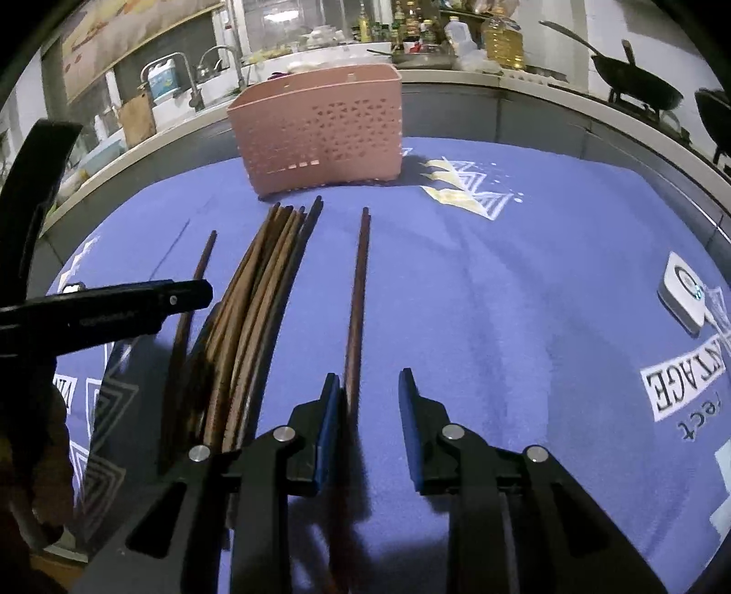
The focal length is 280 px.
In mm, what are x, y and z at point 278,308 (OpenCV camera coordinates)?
(-53, -3, 162)

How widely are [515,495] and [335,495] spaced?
7.3 cm

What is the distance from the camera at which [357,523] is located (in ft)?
0.298

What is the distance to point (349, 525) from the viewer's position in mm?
90

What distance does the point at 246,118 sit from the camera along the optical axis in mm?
190

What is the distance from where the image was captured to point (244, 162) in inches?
8.96

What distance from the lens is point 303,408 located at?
3.65 inches

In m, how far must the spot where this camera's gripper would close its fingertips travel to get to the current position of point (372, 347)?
0.023

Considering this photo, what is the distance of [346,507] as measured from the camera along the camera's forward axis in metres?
0.095

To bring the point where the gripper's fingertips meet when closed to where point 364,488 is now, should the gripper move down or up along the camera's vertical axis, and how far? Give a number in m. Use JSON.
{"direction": "down", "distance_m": 0.036}

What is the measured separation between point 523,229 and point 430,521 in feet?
0.678

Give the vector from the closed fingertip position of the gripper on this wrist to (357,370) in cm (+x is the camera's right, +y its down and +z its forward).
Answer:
(-0.6, -0.8, 0.4)

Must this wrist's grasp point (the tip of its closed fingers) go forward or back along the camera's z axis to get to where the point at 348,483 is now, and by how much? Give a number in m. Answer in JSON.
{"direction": "back", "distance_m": 0.027}

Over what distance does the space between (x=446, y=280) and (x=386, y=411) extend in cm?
8.6

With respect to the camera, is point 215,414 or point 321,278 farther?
point 321,278

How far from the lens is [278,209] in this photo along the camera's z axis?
8.85 inches

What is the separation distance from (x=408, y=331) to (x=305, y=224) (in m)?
0.124

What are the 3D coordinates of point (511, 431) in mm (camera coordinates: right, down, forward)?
(64, 53, 106)

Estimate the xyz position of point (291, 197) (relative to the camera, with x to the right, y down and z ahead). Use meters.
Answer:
(-0.074, -0.111, 0.248)

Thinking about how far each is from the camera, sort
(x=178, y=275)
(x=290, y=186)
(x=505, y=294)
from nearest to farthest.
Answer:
(x=505, y=294)
(x=178, y=275)
(x=290, y=186)

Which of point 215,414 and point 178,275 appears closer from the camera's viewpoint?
point 215,414

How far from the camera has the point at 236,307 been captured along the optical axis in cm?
15.7

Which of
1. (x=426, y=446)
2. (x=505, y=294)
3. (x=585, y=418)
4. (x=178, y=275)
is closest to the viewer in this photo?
(x=426, y=446)

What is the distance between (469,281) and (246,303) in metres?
0.137

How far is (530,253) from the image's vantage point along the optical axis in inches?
6.79

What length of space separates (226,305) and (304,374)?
73 millimetres

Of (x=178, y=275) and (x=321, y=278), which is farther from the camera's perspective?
(x=178, y=275)
